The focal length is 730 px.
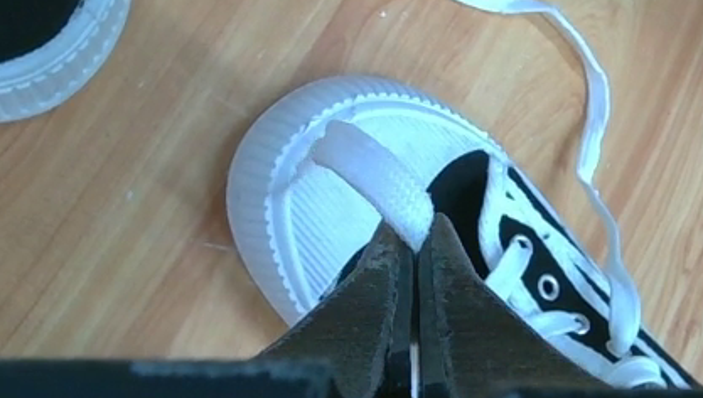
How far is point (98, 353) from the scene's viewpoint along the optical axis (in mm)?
235

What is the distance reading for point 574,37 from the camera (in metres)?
0.302

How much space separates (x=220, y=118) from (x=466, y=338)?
17.9cm

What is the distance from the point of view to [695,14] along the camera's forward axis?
331 mm

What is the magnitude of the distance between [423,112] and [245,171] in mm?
60

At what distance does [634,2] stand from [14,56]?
25.6 centimetres

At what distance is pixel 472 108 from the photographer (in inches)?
11.22

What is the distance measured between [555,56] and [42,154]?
0.650 ft

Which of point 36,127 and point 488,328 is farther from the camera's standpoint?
point 36,127

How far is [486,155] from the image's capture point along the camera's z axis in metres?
0.244

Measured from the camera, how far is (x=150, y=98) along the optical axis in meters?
0.240

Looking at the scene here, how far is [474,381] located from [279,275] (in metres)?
0.155

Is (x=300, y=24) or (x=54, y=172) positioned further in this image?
(x=300, y=24)

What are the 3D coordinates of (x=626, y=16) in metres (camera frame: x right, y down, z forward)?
(0.125, -0.083, 0.315)

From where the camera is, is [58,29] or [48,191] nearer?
[58,29]

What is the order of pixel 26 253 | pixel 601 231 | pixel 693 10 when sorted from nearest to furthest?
1. pixel 26 253
2. pixel 601 231
3. pixel 693 10

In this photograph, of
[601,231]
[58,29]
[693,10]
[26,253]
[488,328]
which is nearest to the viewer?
[488,328]

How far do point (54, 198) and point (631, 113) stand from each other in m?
0.234

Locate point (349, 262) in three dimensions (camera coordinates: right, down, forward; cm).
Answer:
(0.0, 1.9, 22.1)

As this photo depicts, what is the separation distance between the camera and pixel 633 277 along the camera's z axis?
12.34 inches

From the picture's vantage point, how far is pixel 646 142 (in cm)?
31.8

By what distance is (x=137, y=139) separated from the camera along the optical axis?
239mm

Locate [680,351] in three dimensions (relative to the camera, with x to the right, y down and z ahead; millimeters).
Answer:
(149, 69, 323)
